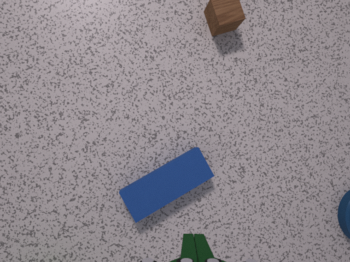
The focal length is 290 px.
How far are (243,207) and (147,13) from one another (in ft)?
1.04

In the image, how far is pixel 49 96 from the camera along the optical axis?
1.303 feet

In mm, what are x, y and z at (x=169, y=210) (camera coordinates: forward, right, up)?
(412, -7, -114)

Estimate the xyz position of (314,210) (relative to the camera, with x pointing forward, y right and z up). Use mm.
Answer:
(443, 213, -121)

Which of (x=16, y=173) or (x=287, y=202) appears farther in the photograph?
(x=287, y=202)

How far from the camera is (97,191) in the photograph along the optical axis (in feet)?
1.31

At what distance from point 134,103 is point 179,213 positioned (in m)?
0.17

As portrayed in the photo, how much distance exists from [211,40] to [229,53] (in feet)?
0.11

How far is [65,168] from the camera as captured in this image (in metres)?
0.40

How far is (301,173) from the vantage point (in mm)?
443

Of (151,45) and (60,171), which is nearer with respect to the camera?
(60,171)

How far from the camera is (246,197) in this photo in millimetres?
429

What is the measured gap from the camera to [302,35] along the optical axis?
0.46 m

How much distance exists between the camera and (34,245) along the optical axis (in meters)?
0.38

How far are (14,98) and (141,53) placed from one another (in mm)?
183

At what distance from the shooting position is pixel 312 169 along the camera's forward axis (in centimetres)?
44.6

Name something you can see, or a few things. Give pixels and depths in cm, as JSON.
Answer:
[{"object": "cube", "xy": [223, 16], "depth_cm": 39.8}, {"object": "block", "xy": [166, 184], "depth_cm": 38.8}]
